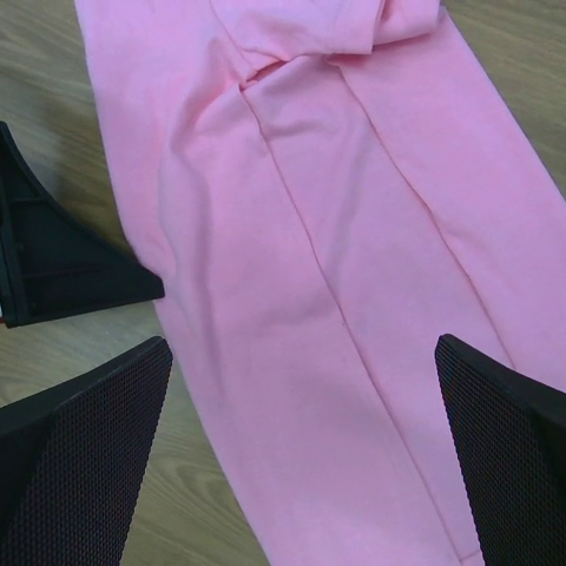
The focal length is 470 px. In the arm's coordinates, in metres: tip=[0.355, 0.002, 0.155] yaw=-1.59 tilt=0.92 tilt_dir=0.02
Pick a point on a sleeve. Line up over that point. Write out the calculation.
Sleeve: at (271, 32)
Going straight down, the gripper lands at: (320, 328)
Gap right in the image ~ -0.029 m
Gap up in the image ~ 0.183 m
Image right, in the arm's axes = (cos(yaw), sin(yaw)) = (cos(-1.59), sin(-1.59)) = (-0.019, -1.000)
Image up, in the arm's axes = (-sin(yaw), cos(yaw)) = (1.000, -0.019)
Move = gap right * image right + gap up * image up = -0.029 * (-0.019, -1.000) + 0.183 * (1.000, -0.019) = (0.184, 0.026) m
Goal = tip + move = (0.355, 0.002) + (0.184, 0.026) = (0.539, 0.028) m
Length of the move = sqrt(0.184**2 + 0.026**2) = 0.186 m
Already lined up (within 0.02 m)? 0.186 >= 0.02, so no
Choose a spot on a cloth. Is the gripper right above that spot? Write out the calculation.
Cloth: at (336, 199)
Going straight down, the gripper lands at: (320, 328)
Gap right in the image ~ 0.011 m
Gap up in the image ~ 0.078 m
Image right, in the arm's axes = (cos(yaw), sin(yaw)) = (cos(-1.59), sin(-1.59)) = (-0.019, -1.000)
Image up, in the arm's axes = (-sin(yaw), cos(yaw)) = (1.000, -0.019)
Move = gap right * image right + gap up * image up = 0.011 * (-0.019, -1.000) + 0.078 * (1.000, -0.019) = (0.078, -0.012) m
Goal = tip + move = (0.355, 0.002) + (0.078, -0.012) = (0.433, -0.010) m
Length of the move = sqrt(0.078**2 + (-0.012)**2) = 0.079 m
Lined up (within 0.02 m)? 0.079 >= 0.02, so no
